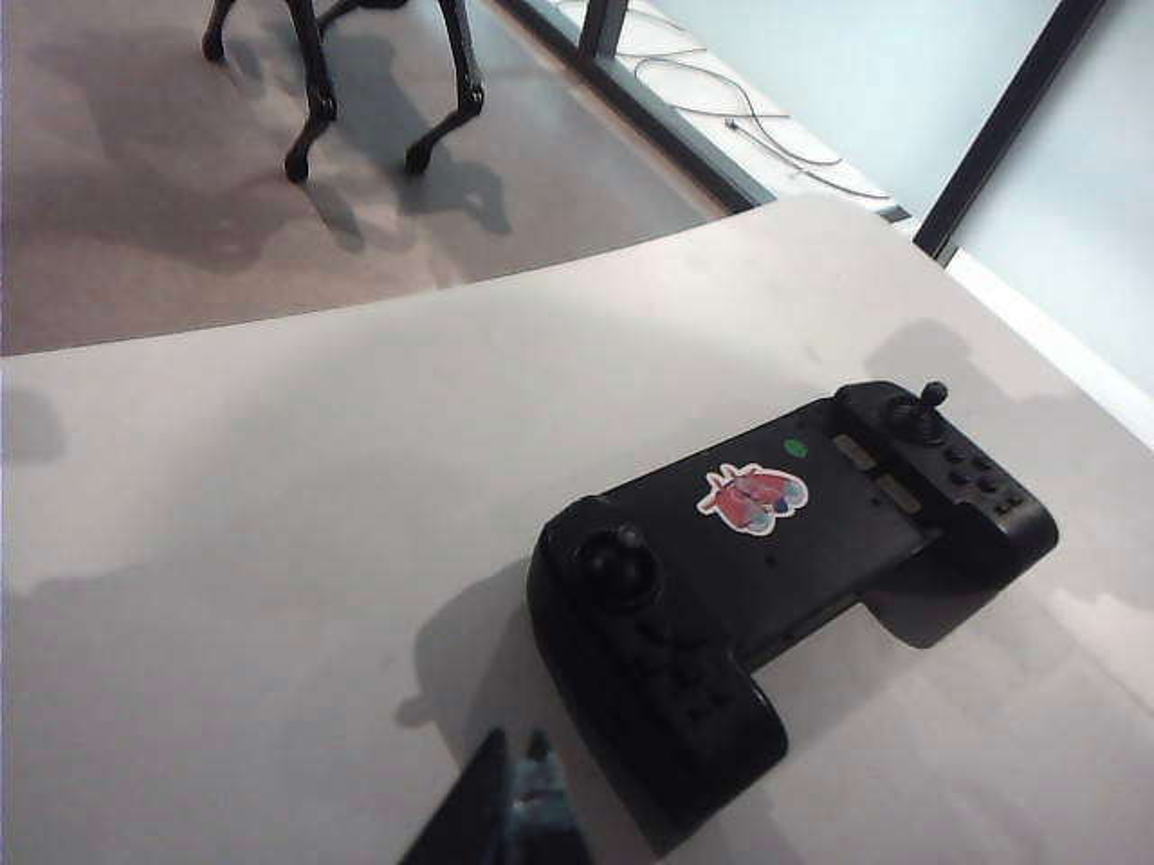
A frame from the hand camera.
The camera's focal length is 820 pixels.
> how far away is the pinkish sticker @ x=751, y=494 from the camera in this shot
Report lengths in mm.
348 millimetres
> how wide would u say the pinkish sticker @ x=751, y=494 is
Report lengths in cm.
3.6 centimetres
